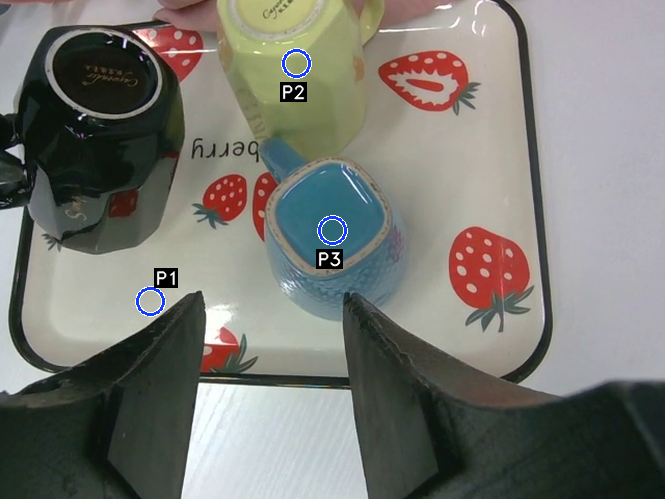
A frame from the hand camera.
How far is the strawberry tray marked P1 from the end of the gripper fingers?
About 187 millimeters from the strawberry tray marked P1.
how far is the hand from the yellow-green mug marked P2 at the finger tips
Approximately 125 millimeters.
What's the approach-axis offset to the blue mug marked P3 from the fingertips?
Something like 49 millimeters.
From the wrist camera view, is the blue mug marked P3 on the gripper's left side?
nope
